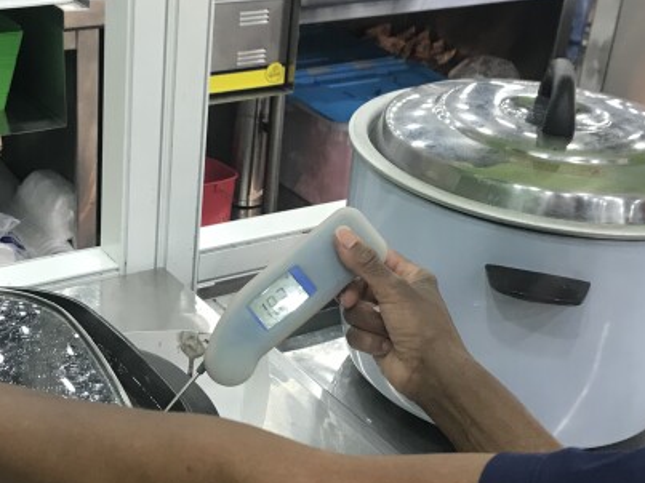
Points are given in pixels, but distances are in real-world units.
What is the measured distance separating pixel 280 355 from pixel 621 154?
1.33ft

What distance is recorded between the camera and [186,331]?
103cm

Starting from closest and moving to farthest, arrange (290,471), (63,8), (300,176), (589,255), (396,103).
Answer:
(290,471) < (589,255) < (396,103) < (63,8) < (300,176)

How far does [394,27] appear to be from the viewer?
347 cm

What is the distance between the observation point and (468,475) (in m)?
0.52

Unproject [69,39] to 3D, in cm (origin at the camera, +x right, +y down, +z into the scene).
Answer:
(-52, -42, 221)

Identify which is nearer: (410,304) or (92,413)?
(92,413)

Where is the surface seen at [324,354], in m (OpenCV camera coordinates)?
(0.00, 0.12, 1.18)

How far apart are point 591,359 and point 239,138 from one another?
6.30 feet

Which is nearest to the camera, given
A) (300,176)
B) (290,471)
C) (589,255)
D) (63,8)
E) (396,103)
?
(290,471)

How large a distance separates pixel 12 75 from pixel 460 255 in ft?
5.28

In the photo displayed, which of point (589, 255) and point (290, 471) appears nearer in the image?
point (290, 471)

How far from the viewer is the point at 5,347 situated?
852 millimetres

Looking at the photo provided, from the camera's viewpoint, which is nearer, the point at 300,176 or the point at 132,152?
the point at 132,152

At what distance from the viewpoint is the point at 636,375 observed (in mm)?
967

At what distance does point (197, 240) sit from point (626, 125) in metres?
0.48

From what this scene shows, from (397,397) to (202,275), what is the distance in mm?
333

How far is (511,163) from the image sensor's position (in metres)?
0.92

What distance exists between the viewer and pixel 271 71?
253cm

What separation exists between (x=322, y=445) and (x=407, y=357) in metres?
0.13

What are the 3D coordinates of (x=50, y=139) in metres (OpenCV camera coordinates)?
(-0.65, -0.24, 2.55)

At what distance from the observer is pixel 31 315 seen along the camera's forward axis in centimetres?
89

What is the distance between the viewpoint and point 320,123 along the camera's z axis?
2.79 meters
